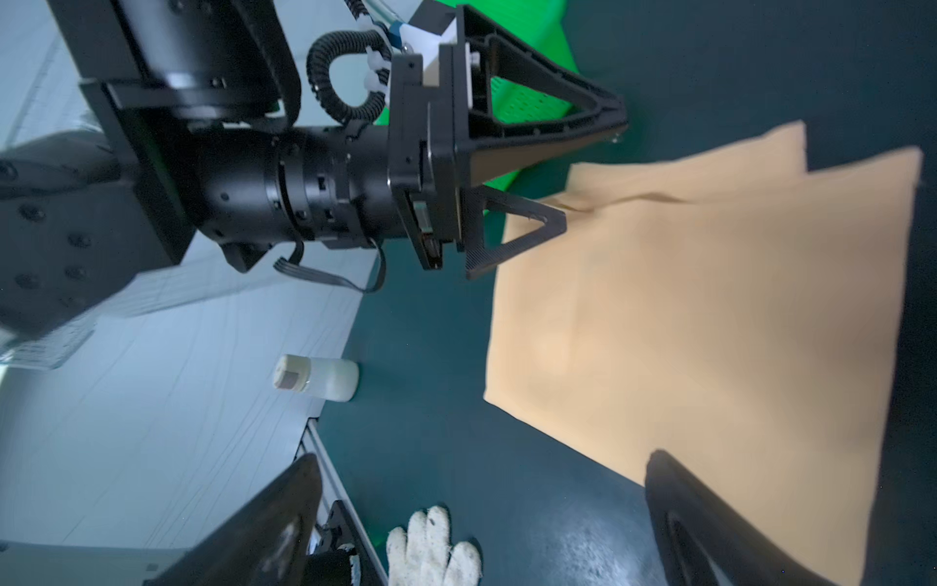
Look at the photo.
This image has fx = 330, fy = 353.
Q1. If an object sitting exactly at the photo's centre swapped places with the yellow cloth at <694, 328>, which way would the yellow cloth at <694, 328> move, right or left?
A1. left

Q2. Should a planner that only sees the right half of the picture be able to grasp the yellow cloth at <694, 328>?
A2. yes

